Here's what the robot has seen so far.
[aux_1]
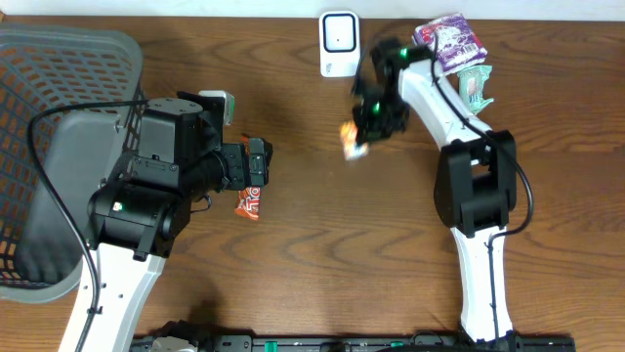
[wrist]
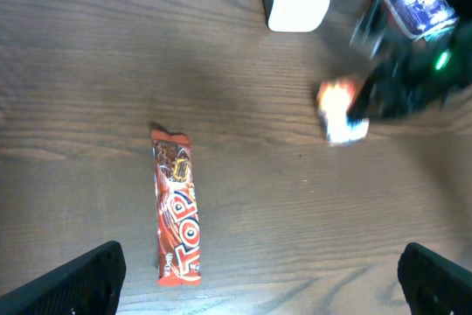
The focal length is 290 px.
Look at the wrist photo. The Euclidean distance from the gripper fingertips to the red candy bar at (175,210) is 0.247 metres.
